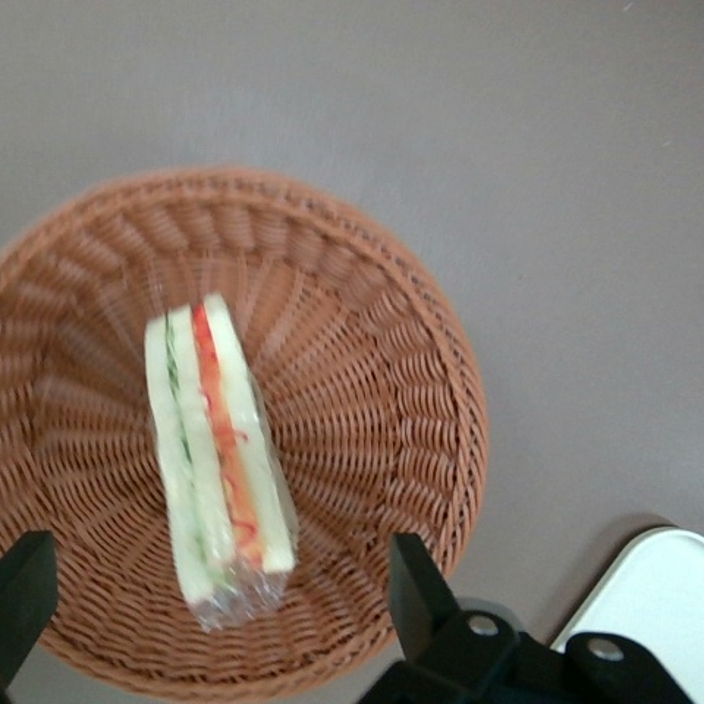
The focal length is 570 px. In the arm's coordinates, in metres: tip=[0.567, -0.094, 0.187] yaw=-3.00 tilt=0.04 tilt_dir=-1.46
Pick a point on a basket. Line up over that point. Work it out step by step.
Basket: pixel (383, 427)
Where the gripper would land: (240, 455)
Gap right in the picture: about 0.080 m
Gap up in the picture: about -0.009 m, ignoring height (the point only appears above the landing spot because of the viewpoint)
Picture right, in the arm's axes = (cos(yaw), sin(yaw)) = (cos(-3.00), sin(-3.00)) = (-0.990, -0.141)
Picture up, in the arm's axes = (-sin(yaw), cos(yaw)) = (0.141, -0.990)
Move = gap right * picture right + gap up * picture up = 0.080 * (-0.990, -0.141) + (-0.009) * (0.141, -0.990) = (-0.080, -0.002) m
Goal = tip + move = (0.567, -0.094) + (-0.080, -0.002) = (0.487, -0.096) m
Distance to move = sqrt((-0.080)^2 + (-0.002)^2) = 0.080 m
Lined up before the move (within 0.02 m)? 0.080 >= 0.02, so no
